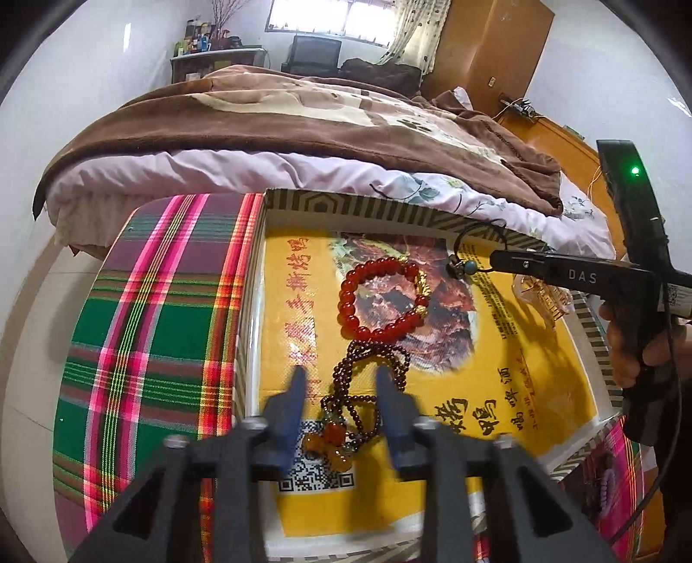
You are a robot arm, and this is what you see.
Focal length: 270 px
- Under 300 mm from the camera, the point at column 422, row 388?
- Yes
- Less than 300 mm between the lens and the point at column 351, row 313?
- Yes
- Give me the depth of the point at column 132, row 363.
- 117 mm
- Would the point at column 265, row 283 be more than 200 mm from the camera in this shot?
- No
